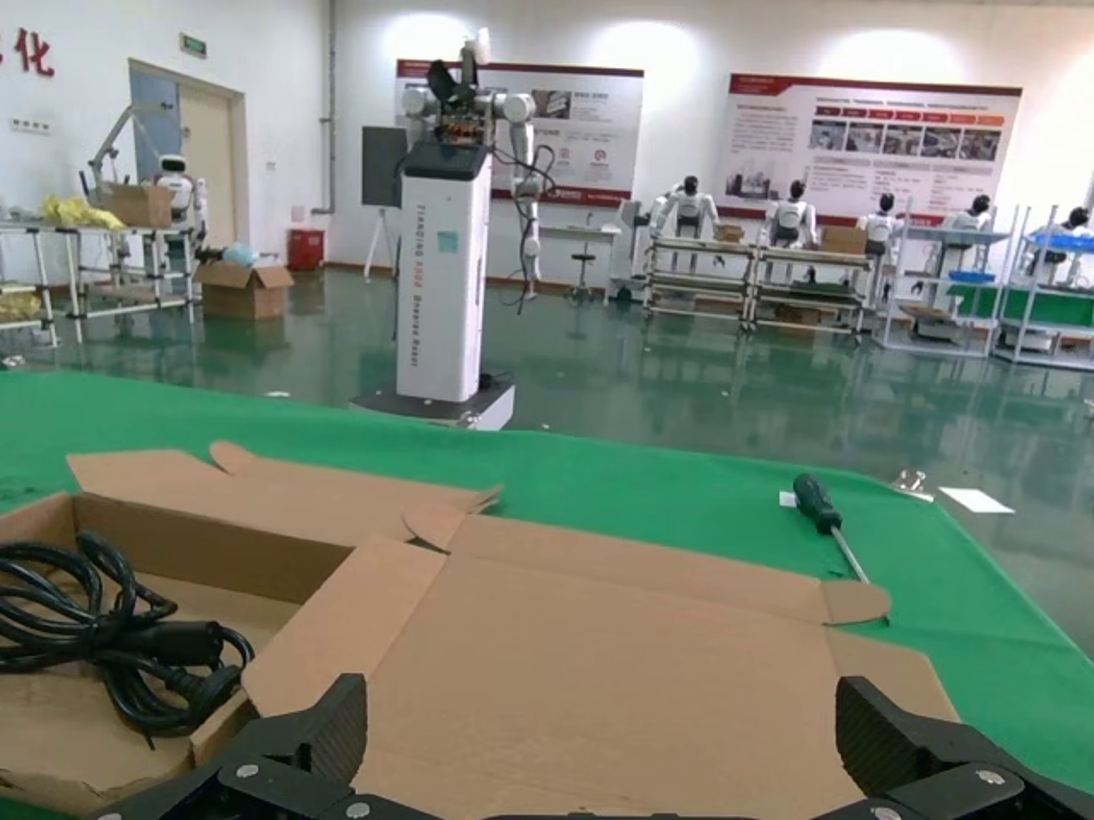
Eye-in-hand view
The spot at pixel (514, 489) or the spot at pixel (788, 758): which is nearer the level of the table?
spot at pixel (514, 489)
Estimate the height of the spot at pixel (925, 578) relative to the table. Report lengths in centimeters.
0.0
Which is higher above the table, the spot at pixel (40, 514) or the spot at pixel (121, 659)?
spot at pixel (40, 514)
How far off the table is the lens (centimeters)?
28.3
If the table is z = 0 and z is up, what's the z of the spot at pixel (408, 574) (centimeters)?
6.6
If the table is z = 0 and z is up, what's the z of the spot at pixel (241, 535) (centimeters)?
4.8
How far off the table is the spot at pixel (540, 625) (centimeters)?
5.9
